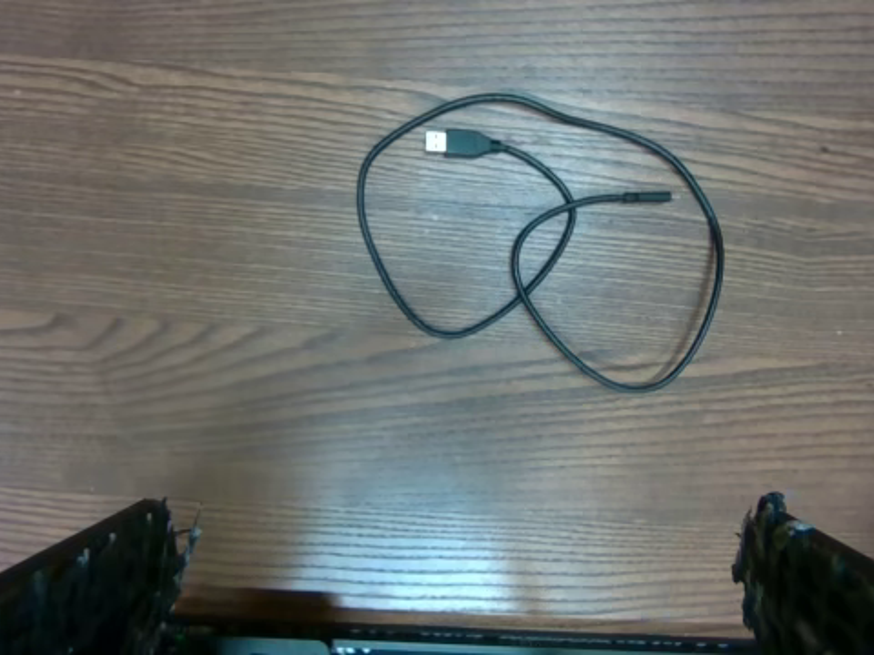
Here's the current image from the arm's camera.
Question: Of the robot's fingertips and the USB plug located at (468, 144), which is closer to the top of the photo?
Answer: The USB plug located at (468, 144) is closer to the top edge than the robot's fingertips.

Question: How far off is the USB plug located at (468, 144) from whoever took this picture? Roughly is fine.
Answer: About 15 inches.

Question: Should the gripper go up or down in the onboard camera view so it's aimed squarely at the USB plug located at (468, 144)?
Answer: Should be up.

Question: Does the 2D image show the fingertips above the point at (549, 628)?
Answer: Yes.

